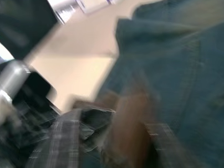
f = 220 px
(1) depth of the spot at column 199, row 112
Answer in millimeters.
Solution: Approx. 244 millimeters.
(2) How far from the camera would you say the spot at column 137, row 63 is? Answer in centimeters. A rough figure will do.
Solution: Approx. 36 centimeters.
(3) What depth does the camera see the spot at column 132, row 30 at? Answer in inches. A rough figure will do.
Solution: Approx. 15 inches.
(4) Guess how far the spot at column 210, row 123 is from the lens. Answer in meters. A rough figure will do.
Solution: Approx. 0.23 meters.
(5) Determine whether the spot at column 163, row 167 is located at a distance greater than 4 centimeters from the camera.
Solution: Yes.
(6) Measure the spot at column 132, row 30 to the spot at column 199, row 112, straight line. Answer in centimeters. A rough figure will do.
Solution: Approx. 20 centimeters.
